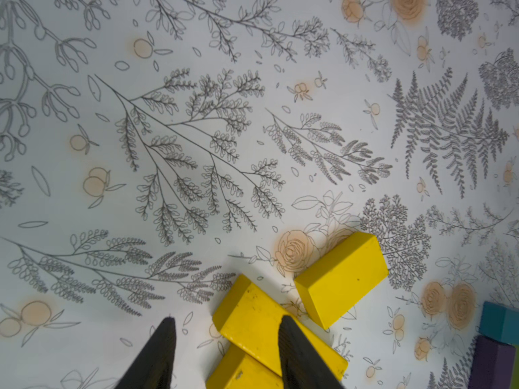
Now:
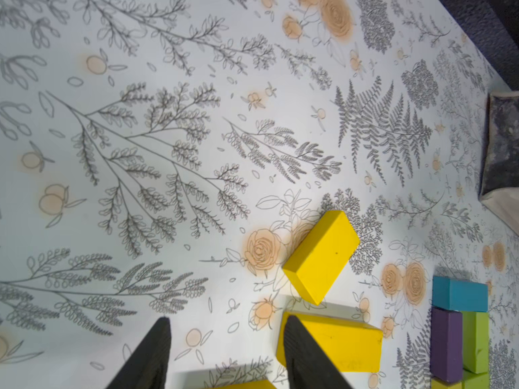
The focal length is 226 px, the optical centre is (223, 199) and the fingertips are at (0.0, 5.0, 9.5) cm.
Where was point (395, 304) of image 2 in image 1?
[434, 326]
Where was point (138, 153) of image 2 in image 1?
[177, 142]
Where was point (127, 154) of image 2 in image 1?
[167, 142]
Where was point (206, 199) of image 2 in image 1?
[240, 193]
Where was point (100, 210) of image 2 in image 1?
[138, 196]
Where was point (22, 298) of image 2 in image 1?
[65, 272]
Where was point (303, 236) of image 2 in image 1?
[338, 242]
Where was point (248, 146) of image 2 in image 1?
[290, 141]
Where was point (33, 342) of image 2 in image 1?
[73, 313]
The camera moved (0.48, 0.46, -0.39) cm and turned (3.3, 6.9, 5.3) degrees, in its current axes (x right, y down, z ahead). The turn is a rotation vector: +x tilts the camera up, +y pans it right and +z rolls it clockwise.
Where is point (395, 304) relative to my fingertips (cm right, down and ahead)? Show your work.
In image 1: (434, 326)
Lens distortion: small
Corrected for the turn = (434, 326) rotated by (-3.3, -6.9, -5.3) degrees = (403, 312)
Parallax in x = 403 - 395 = 8 px, too small to triangulate
Estimated depth ≈ 21.2 cm
Right of the camera ≈ 16.1 cm
Down from the camera ≈ 9.3 cm
From the fingertips = (right, down, depth) - fingertips = (16.1, 9.3, 21.2) - (0.0, 5.0, 9.5) = (16.1, 4.3, 11.7) cm
If I closed now, would that point be between the fingertips? no
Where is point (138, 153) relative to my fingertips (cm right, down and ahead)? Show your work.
In image 1: (177, 142)
Lens distortion: small
Corrected for the turn = (177, 142) rotated by (-3.3, -6.9, -5.3) degrees = (144, 160)
Parallax in y = 160 - 153 = 7 px, too small to triangulate
Estimated depth ≈ 12.3 cm
Right of the camera ≈ -4.6 cm
Down from the camera ≈ -2.3 cm
From the fingertips = (right, down, depth) - fingertips = (-4.6, -2.3, 12.3) - (0.0, 5.0, 9.5) = (-4.6, -7.3, 2.8) cm
If I closed now, would that point be between the fingertips? no
